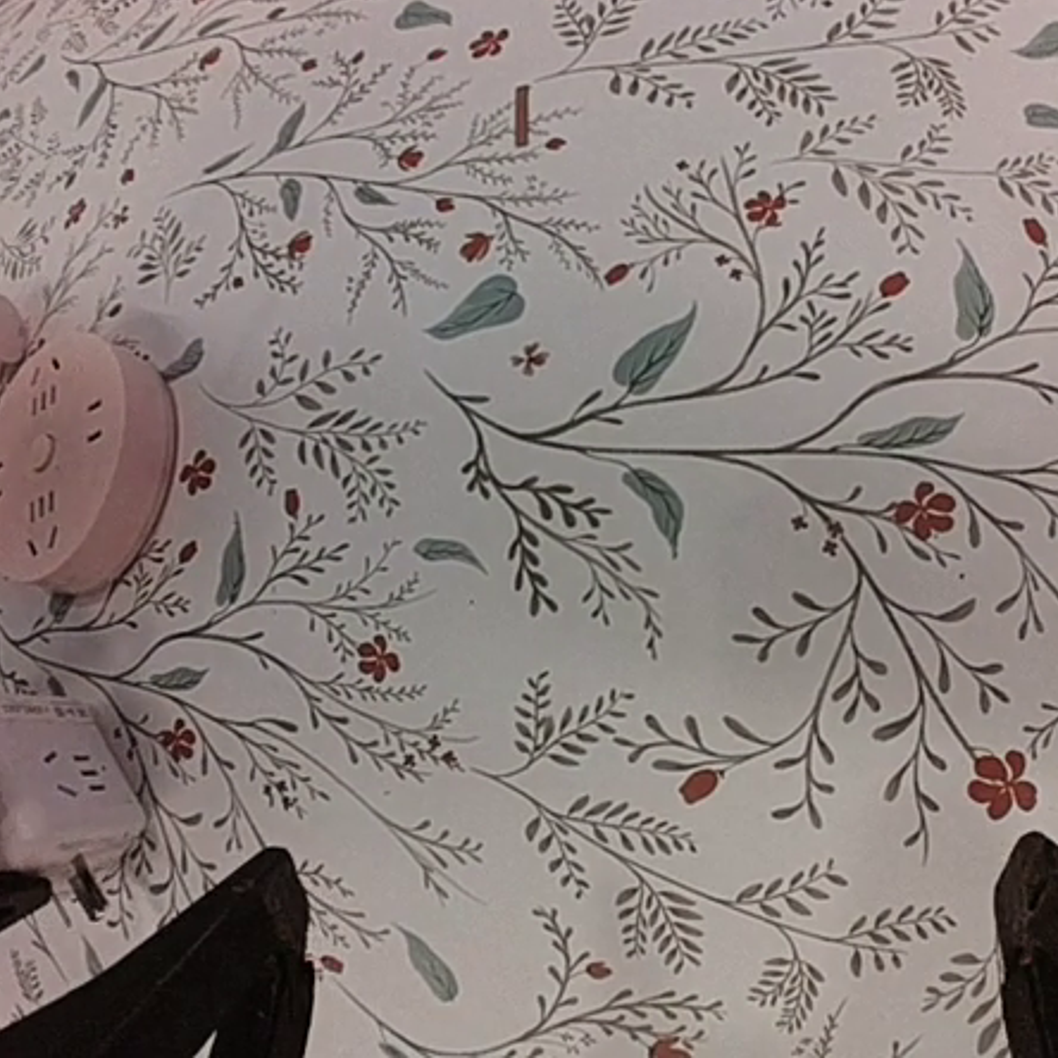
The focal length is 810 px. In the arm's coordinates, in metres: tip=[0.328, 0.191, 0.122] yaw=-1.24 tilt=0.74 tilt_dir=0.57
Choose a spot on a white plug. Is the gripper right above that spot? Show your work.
White plug: at (32, 794)
Going straight down, the gripper lands at: (745, 802)
Error right in the image ≈ -0.210 m
Error up in the image ≈ -0.011 m
Image right, in the arm's axes = (cos(yaw), sin(yaw)) = (cos(-1.24), sin(-1.24)) = (0.325, -0.946)
Image up, in the arm's axes = (-sin(yaw), cos(yaw)) = (0.946, 0.325)
Move = error right · image right + error up · image up = -0.210 · (0.325, -0.946) + (-0.011) · (0.946, 0.325) = (-0.079, 0.195) m
Goal = tip + move = (0.328, 0.191) + (-0.079, 0.195) = (0.249, 0.386) m
Distance to move = √((-0.079)² + 0.195²) = 0.210 m
Lined up (within 0.02 m)? 0.210 ≥ 0.02, so no
